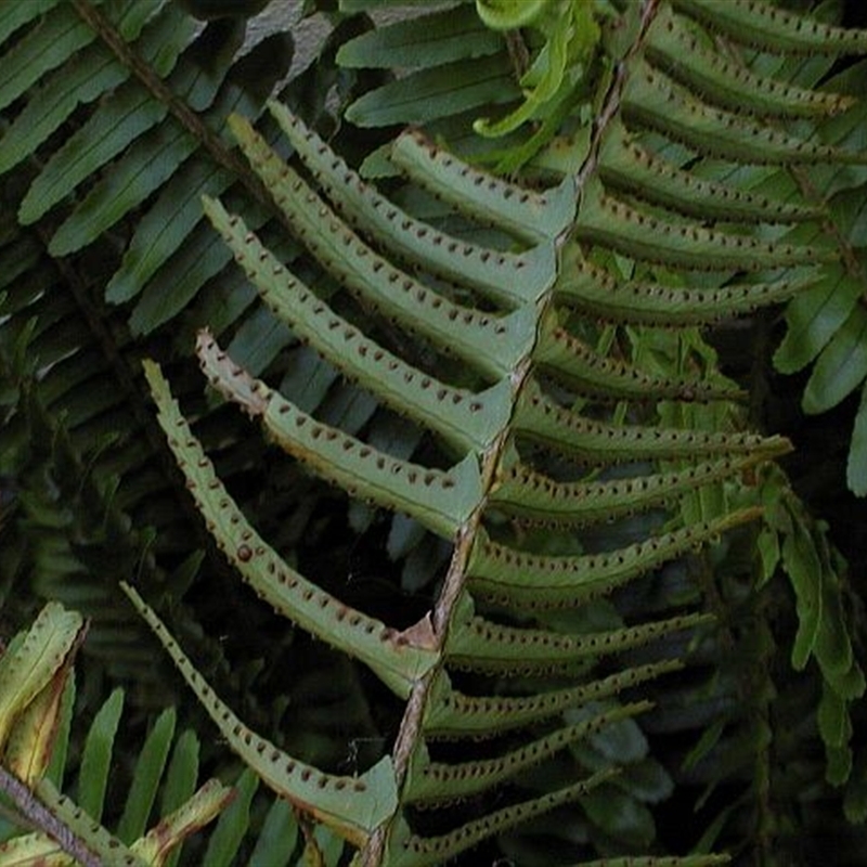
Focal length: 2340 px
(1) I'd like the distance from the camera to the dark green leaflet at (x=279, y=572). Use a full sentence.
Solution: The dark green leaflet at (x=279, y=572) lies at roughly 35.4 centimeters from the camera.
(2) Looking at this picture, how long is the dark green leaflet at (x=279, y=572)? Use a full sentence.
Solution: A ruler laid along the dark green leaflet at (x=279, y=572) would read about 6.3 centimeters.
